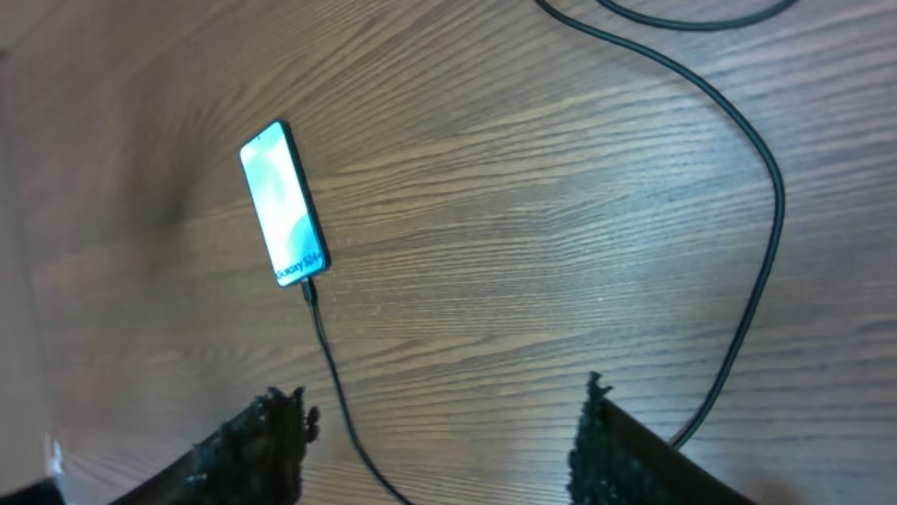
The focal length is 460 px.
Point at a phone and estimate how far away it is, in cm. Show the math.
Position in the image: (269, 156)
Opposite edges: (261, 132), (305, 277)
Apparent size = √((305 - 261)² + (277 - 132)²) = 152 px
True size ≈ 15.6 cm
Depth = focal length × true size / apparent size = 460 × 15.6 / 152 = 47.2 cm
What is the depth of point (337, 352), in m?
0.45
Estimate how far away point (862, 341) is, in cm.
24.8
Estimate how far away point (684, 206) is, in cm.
28.6
